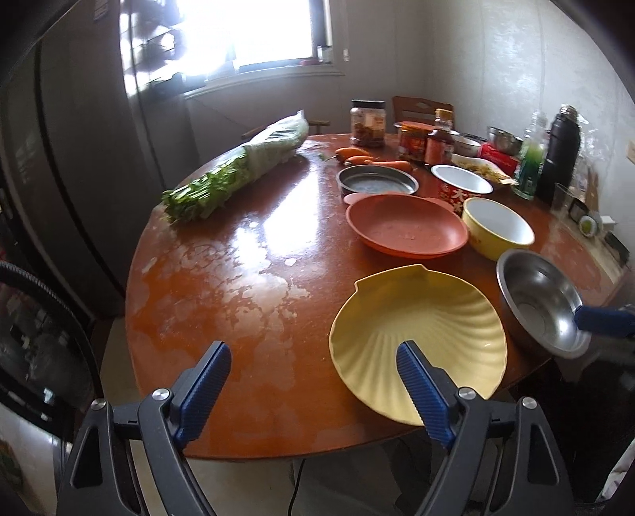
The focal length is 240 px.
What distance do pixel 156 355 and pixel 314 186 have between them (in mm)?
359

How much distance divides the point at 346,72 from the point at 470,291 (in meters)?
1.48

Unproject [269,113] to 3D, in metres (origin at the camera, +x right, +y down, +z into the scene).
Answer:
(-0.262, -0.942, 1.151)

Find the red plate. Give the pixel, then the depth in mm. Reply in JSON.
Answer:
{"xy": [405, 230], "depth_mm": 304}

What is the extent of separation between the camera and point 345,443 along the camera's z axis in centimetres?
14.1

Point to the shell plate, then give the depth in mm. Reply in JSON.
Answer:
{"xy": [417, 334], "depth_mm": 194}

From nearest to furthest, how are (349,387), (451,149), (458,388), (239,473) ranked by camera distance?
(458,388) < (349,387) < (451,149) < (239,473)

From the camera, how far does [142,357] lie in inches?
7.38

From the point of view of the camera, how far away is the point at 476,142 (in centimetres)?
54.4

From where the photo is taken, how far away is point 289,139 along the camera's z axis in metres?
0.47

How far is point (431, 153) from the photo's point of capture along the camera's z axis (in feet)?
1.43

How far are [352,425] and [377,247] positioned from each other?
0.18 metres

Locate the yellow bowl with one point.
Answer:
(498,230)

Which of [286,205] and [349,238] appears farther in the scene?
[286,205]

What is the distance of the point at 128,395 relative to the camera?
83.2 centimetres

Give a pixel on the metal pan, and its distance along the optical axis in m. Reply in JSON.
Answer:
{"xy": [377, 181], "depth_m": 0.419}

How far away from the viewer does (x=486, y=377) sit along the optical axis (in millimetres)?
143

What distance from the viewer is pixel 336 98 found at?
3.789 feet

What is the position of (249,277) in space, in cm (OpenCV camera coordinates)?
(-7.1, 0.0, 25.9)

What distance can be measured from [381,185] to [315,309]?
29.4 centimetres

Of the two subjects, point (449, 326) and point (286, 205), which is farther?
point (286, 205)
